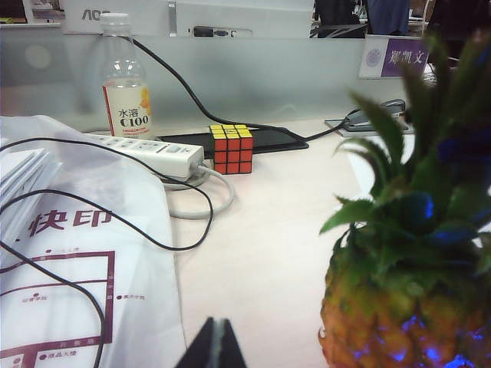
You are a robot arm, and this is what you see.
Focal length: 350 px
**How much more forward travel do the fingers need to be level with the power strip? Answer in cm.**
34.7 centimetres

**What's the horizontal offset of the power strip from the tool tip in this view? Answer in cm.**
left: 9.2 centimetres

